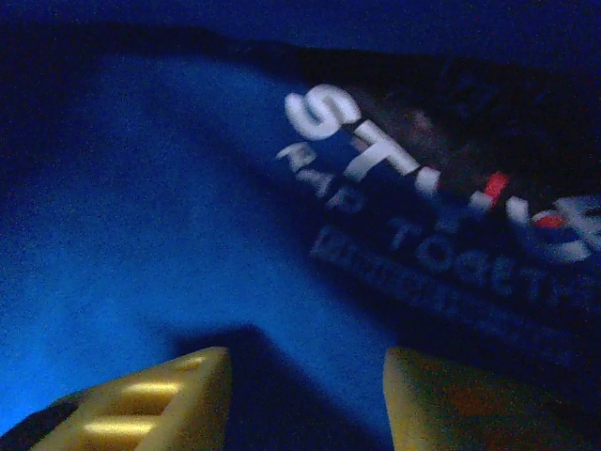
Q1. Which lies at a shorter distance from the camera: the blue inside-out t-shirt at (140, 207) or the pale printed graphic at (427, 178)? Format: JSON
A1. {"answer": "blue inside-out t-shirt"}

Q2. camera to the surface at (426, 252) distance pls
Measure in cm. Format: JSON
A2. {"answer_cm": 13.3}

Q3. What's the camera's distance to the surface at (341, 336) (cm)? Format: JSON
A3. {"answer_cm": 11.4}

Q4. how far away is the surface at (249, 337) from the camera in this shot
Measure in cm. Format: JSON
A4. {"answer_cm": 10.9}

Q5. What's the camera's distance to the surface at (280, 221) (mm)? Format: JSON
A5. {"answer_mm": 130}

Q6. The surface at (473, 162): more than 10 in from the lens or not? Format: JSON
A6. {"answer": false}

